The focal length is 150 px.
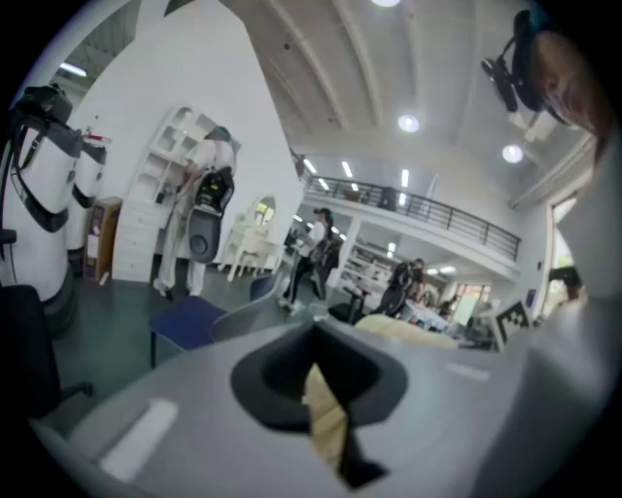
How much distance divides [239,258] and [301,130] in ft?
21.071

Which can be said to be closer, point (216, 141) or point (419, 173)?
point (216, 141)

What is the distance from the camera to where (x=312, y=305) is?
95.53 inches

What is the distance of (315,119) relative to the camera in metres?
4.756

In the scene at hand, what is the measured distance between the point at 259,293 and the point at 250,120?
2.354m

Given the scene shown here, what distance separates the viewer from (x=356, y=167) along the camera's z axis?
609.0cm

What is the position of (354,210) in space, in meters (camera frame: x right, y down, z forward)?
(1.289, -1.162, 4.253)

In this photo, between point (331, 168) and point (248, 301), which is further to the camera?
point (331, 168)

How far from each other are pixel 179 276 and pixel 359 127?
6907mm

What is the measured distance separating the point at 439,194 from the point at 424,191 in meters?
1.433

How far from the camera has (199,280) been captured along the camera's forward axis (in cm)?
126.5

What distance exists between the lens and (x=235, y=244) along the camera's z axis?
81.00 inches

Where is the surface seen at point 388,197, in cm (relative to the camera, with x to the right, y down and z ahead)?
(242.1, -161.5, 418.4)

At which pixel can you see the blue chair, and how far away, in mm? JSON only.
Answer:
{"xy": [199, 322], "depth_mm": 584}

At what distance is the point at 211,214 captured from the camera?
1.043 meters

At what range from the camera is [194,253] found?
101.6 centimetres

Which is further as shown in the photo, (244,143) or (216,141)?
(244,143)

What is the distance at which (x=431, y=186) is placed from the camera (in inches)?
184.53
